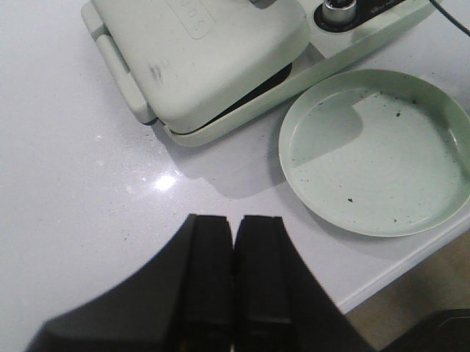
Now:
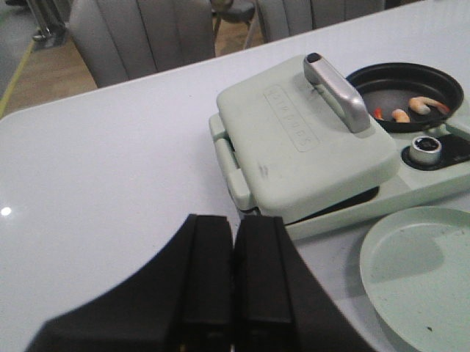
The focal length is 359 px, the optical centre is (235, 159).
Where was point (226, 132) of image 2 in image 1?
[105, 25]
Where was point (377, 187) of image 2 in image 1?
[289, 64]
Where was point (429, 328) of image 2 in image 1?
[350, 200]
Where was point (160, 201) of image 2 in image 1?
[57, 122]
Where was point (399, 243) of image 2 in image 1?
[319, 118]
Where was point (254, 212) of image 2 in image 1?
[157, 123]
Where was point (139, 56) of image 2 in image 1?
out of view
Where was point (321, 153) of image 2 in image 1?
[218, 37]
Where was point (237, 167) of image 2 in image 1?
[127, 71]
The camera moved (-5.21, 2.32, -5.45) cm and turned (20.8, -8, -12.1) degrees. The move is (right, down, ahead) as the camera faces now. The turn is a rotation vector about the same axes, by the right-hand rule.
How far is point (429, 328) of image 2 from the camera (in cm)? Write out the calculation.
Same point in image 1: (350, 200)
Lens distortion: small
Corrected for the turn = (350, 200) rotated by (-20.8, 8, 12.1) degrees = (400, 387)
Shift in y = 387 - 328 = 59 px
Pixels from centre = 387 - 159 = 228 px
Depth = (focal length × move down - pixels from centre × move ahead) / shift = (359 × 2.32 - 228 × (-5.45)) / 59 = (832.88 - (-1242.6)) / 59 = 2075.48 / 59 = 35.2 cm
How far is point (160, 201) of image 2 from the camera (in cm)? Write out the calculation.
Same point in image 1: (57, 122)
Lens distortion: small
Corrected for the turn = (57, 122) rotated by (-20.8, 8, 12.1) degrees = (112, 222)
Shift in x = 112 - 160 = -48 px
Pixels from centre = 112 - 235 = -123 px
Depth = (focal length × move right - pixels from centre × move ahead) / shift = (359 × (-5.21) - (-123) × (-5.45)) / (-48) = (-1870.39 - 670.35) / (-48) = -2540.74 / (-48) = 52.9 cm
